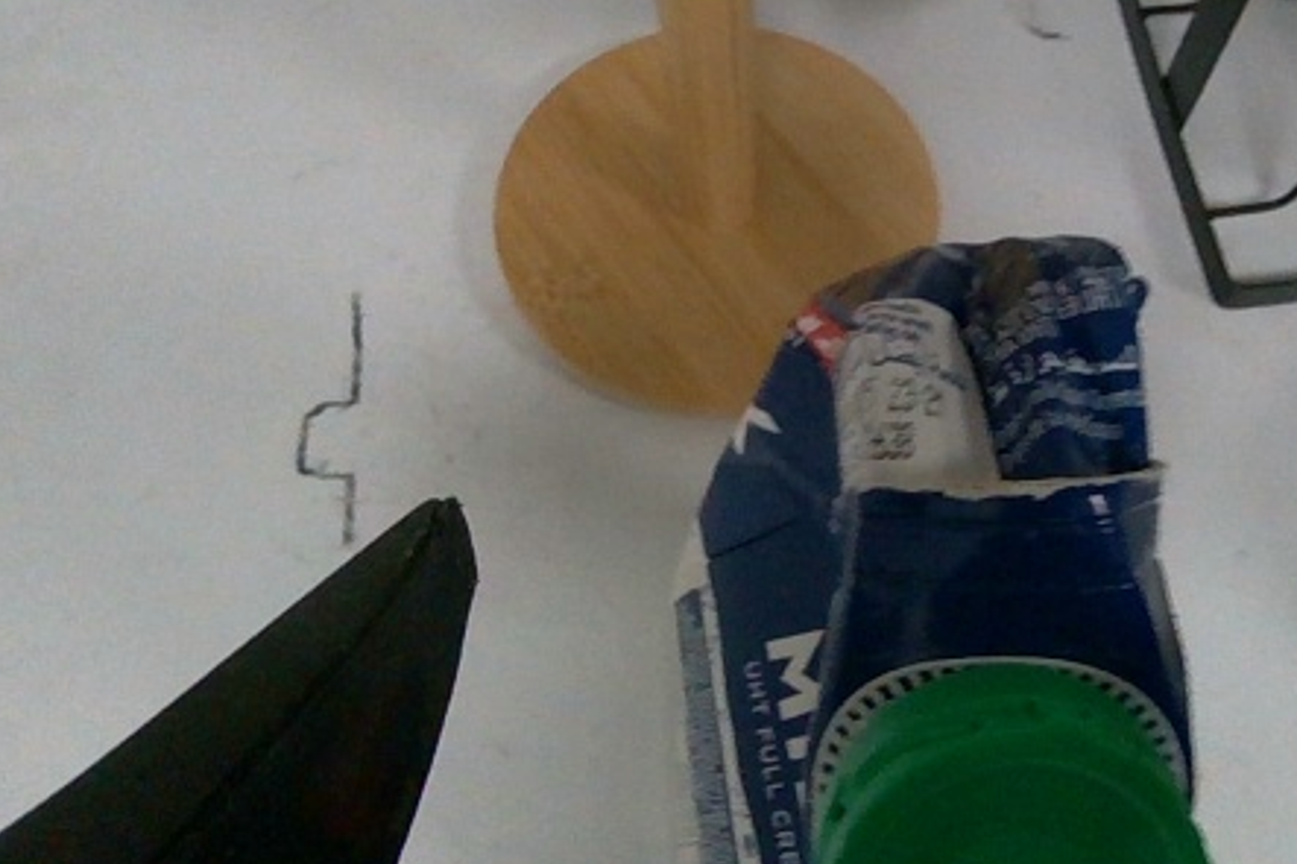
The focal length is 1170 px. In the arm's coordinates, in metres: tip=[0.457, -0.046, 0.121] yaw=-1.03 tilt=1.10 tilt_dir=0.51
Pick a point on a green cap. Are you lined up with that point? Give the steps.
Green cap: pixel (1005, 812)
Where the gripper would land if it went straight down: (922, 513)
Offset right in the picture ~ 0.004 m
Offset up in the picture ~ -0.025 m
Picture right, in the arm's axes = (cos(yaw), sin(yaw)) = (cos(-1.03), sin(-1.03)) = (0.515, -0.857)
Picture up, in the arm's axes = (-sin(yaw), cos(yaw)) = (0.857, 0.515)
Move = offset right * picture right + offset up * picture up = 0.004 * (0.515, -0.857) + (-0.025) * (0.857, 0.515) = (-0.019, -0.016) m
Goal = tip + move = (0.457, -0.046) + (-0.019, -0.016) = (0.438, -0.062) m
Length of the move = sqrt((-0.019)**2 + (-0.016)**2) = 0.025 m
Lined up (within 0.02 m)? 0.025 >= 0.02, so no
